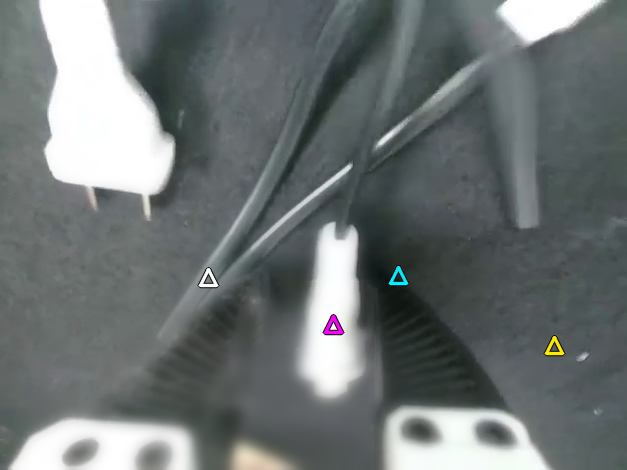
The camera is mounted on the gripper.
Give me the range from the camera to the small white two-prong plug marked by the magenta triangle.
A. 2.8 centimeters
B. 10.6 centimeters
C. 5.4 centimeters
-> B.
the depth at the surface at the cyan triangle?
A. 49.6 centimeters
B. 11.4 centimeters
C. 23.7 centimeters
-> B.
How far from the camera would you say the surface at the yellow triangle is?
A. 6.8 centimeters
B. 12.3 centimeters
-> B.
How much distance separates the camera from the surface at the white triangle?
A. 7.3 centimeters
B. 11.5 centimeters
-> B.
